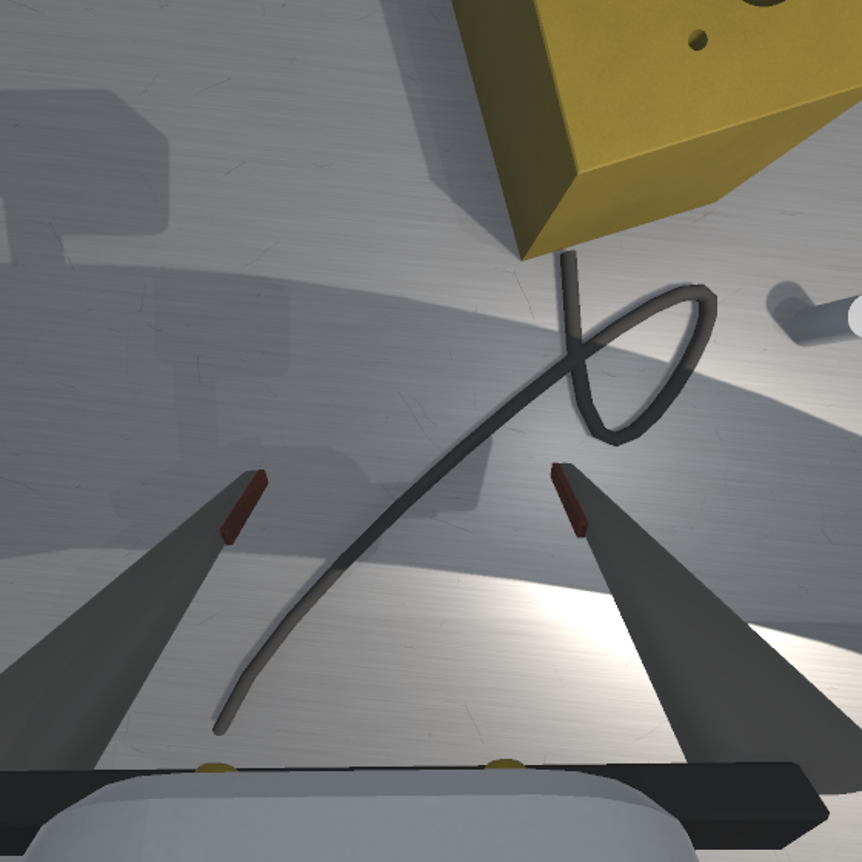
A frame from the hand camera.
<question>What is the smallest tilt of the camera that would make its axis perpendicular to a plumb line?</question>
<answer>about 85 deg</answer>
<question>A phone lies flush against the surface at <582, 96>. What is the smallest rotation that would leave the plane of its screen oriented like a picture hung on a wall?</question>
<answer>about 90 deg</answer>
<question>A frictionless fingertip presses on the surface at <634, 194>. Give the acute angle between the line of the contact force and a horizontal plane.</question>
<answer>about 0 deg</answer>
